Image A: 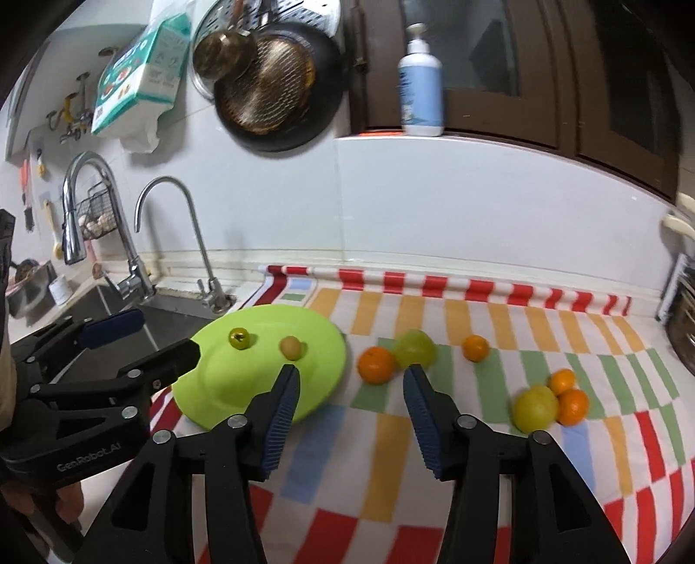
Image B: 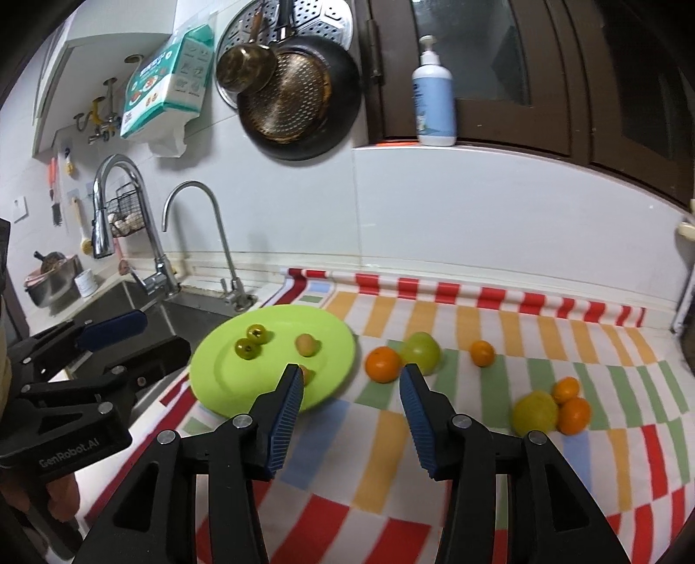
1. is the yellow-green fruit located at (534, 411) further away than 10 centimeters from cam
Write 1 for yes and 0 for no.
1
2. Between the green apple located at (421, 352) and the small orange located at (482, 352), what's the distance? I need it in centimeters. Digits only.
8.1
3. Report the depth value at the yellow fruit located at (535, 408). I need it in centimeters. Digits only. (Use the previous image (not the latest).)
18.9
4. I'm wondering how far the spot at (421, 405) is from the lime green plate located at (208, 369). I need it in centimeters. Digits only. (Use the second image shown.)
30.9
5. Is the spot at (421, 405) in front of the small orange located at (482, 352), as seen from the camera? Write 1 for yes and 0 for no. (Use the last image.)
1
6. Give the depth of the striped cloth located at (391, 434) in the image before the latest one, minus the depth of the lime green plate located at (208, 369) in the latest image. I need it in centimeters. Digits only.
-7.6
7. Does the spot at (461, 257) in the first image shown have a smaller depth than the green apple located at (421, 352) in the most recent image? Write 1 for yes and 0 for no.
0
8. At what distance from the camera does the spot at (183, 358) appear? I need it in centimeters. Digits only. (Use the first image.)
11.9
